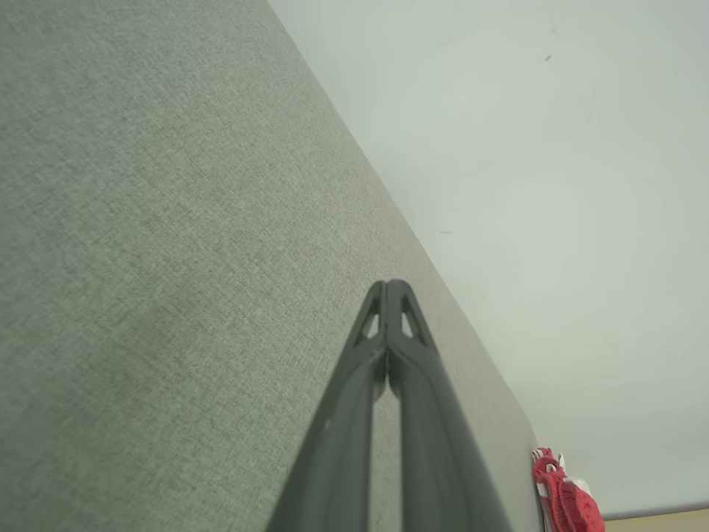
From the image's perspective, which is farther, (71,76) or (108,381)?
(71,76)

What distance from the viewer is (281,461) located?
186 millimetres

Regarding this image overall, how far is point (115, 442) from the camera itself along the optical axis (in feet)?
0.442

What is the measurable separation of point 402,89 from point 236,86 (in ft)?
1.058

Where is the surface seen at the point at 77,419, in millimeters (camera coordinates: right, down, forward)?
(-98, 54, 128)

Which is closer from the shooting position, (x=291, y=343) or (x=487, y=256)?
(x=291, y=343)

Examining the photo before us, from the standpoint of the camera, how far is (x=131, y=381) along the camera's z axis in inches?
5.75

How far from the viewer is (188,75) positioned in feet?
0.799

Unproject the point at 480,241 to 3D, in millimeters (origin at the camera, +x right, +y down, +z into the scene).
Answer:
(227, -43, 635)

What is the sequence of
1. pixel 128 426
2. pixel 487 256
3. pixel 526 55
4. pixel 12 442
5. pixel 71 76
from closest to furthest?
pixel 12 442 < pixel 128 426 < pixel 71 76 < pixel 526 55 < pixel 487 256

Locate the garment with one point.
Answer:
(564,496)

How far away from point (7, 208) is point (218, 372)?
10.2 centimetres

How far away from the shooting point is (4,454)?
111 millimetres

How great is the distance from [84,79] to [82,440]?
0.161 metres

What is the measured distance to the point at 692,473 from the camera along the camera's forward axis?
0.795 metres

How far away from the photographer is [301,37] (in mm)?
526

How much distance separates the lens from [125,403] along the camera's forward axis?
0.142 m

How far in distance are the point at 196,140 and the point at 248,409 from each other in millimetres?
159
